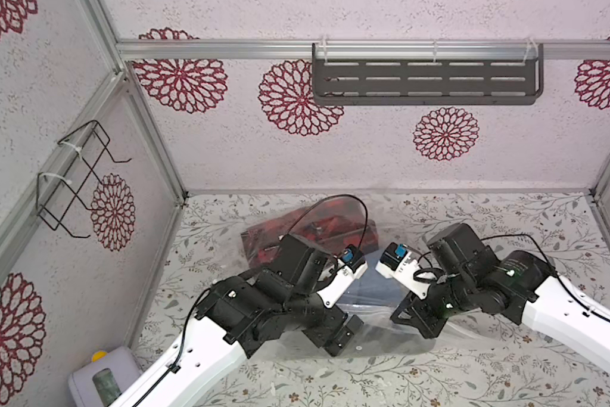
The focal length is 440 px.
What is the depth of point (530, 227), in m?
1.165
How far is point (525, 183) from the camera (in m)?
1.274
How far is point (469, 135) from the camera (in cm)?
115.4
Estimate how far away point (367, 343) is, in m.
0.802
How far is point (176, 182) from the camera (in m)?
1.220
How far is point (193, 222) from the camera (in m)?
1.177
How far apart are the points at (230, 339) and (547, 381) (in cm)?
69.3
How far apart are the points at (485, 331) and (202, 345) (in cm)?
67.0
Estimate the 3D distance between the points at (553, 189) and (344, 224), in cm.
61.5
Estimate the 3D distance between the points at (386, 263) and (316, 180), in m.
0.635
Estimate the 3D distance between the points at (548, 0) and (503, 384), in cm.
77.6
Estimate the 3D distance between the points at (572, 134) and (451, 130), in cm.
31.2
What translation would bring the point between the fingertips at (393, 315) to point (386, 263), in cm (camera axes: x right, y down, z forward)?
-1.5, -9.5, -8.0
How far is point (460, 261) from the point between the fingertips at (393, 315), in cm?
20.3
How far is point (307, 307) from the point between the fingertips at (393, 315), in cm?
20.4
